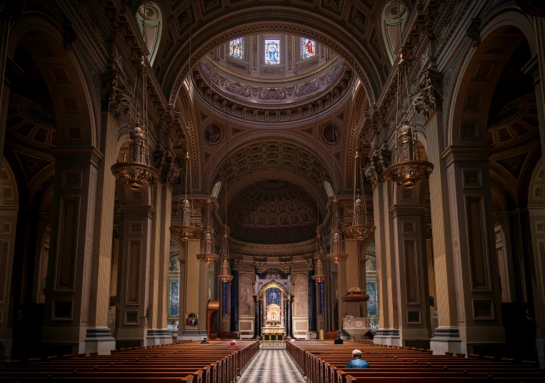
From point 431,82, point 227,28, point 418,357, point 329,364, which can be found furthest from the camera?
point 227,28

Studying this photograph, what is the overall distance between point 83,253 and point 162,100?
20.6ft

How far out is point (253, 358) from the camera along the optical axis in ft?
54.5

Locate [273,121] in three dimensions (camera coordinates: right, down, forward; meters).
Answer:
(0.04, -3.50, 25.06)

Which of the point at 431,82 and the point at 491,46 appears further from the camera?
the point at 431,82

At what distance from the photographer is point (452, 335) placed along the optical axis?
9164 millimetres

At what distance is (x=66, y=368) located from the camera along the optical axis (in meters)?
5.15

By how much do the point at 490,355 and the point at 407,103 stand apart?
6043 millimetres

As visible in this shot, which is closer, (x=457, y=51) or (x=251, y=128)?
(x=457, y=51)

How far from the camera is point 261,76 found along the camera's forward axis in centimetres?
2553

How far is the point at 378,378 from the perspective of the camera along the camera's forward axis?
409 cm

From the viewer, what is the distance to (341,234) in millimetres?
22375

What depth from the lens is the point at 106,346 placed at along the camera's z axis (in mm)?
9492

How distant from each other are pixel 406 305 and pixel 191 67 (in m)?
9.56

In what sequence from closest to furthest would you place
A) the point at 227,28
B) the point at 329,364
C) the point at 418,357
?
1. the point at 329,364
2. the point at 418,357
3. the point at 227,28

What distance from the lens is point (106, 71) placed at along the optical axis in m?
10.4

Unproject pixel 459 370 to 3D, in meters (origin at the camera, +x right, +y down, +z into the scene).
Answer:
(1.81, 1.73, 4.81)

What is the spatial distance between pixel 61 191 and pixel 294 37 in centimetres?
1930

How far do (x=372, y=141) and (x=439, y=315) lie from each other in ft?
23.9

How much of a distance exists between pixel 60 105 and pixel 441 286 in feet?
26.7

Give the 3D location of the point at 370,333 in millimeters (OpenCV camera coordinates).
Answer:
(4154, 6019, 21172)

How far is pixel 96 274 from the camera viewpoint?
377 inches

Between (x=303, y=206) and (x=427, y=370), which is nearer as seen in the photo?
(x=427, y=370)
